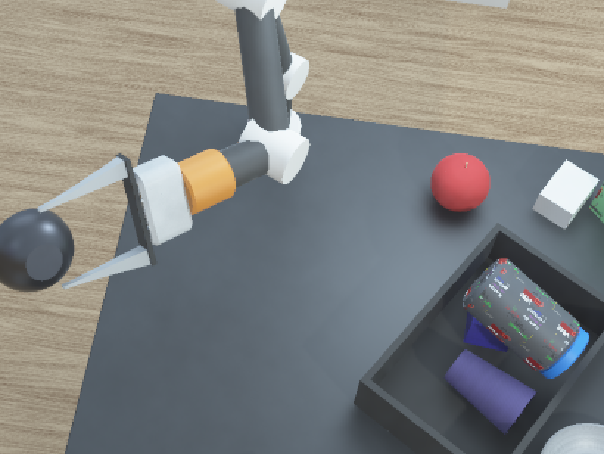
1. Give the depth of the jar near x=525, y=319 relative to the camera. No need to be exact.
about 4 ft
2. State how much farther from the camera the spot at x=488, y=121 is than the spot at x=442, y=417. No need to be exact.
about 4 ft
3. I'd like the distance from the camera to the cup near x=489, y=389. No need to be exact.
about 4 ft
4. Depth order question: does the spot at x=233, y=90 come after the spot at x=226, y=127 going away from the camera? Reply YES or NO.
YES
